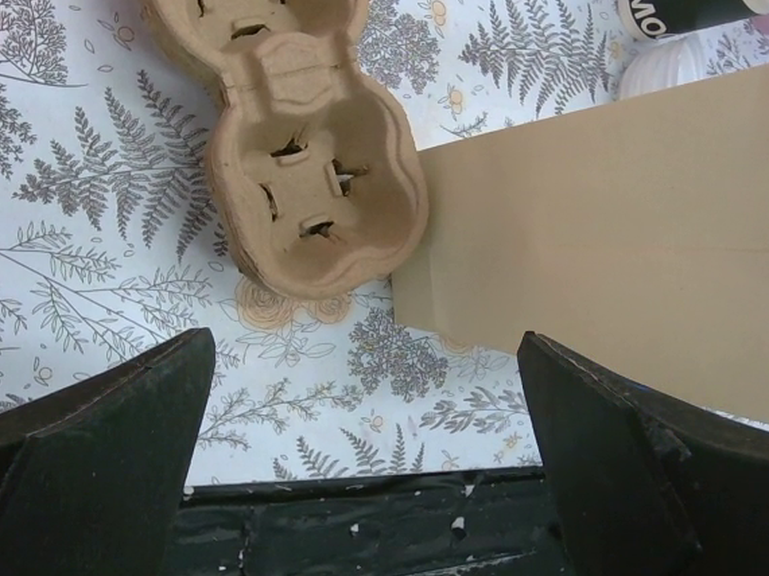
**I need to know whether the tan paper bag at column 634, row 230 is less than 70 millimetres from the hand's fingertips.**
Nope

